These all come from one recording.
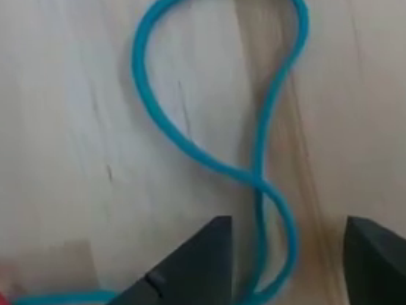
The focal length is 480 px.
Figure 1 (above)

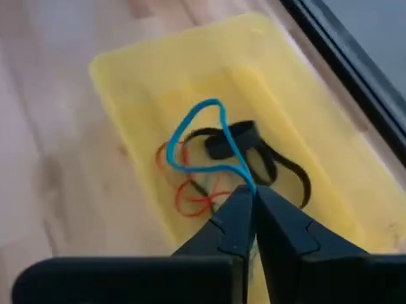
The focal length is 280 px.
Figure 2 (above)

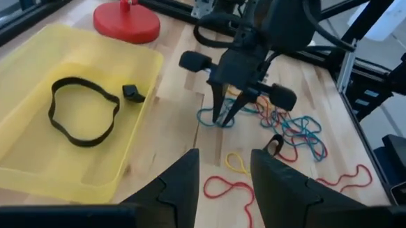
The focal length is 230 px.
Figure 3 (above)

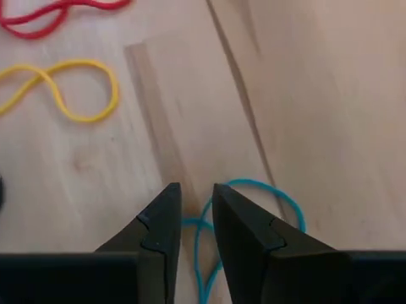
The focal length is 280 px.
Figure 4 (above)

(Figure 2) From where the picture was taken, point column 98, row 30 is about 0.35 m away.
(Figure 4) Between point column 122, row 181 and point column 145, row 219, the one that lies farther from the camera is point column 122, row 181.
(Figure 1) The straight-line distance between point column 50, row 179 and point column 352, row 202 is 0.06 m.
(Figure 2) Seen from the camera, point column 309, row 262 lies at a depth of 0.05 m.
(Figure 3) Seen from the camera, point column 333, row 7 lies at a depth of 0.57 m.
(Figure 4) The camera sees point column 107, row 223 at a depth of 0.12 m.
